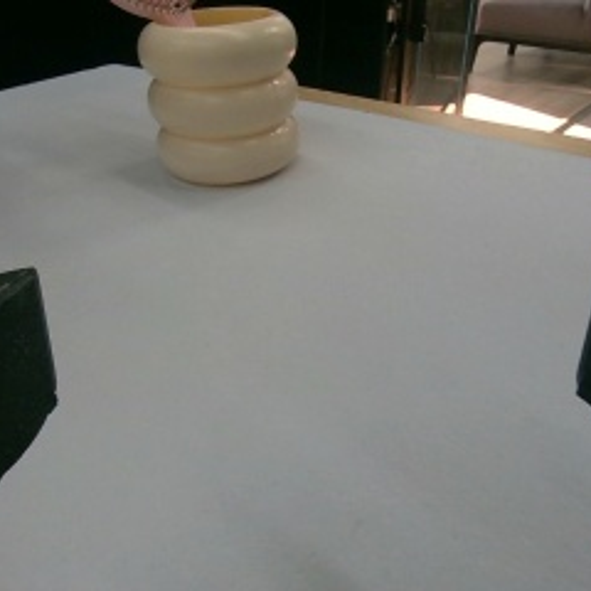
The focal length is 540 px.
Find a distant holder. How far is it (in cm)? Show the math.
Position in the image: (227, 92)
Endpoints: (148, 96), (296, 96)
Apparent size = 296 - 148 = 148 px
True size: about 9.7 cm
Distance = focal length * true size / apparent size = 540 * 9.7 / 148 = 35.4 cm
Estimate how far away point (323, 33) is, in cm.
139.8
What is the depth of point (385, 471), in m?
0.175
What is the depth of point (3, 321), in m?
0.076
